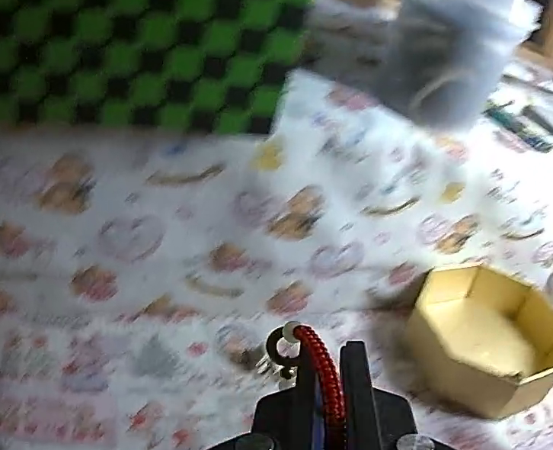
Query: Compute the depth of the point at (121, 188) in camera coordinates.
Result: 9.3 inches
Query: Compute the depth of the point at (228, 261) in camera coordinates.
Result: 11.3 inches
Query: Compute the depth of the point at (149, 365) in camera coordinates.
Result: 10.3 inches
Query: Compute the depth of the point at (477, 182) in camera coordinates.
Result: 11.5 inches
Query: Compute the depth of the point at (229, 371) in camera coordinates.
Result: 10.8 inches
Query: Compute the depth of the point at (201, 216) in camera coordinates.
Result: 10.3 inches
